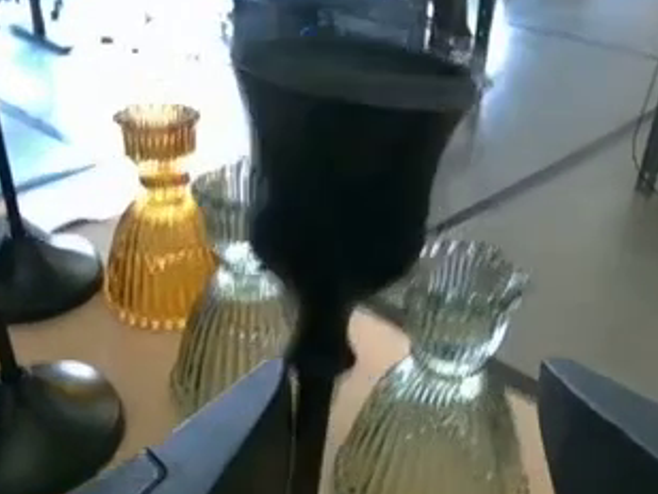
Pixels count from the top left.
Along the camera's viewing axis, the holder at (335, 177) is 0.1 m out.
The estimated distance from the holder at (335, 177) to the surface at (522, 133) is 3.4 m.
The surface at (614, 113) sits 3.6 m from the camera.
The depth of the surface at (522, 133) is 3.3 m.
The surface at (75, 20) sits 4.2 m from the camera.
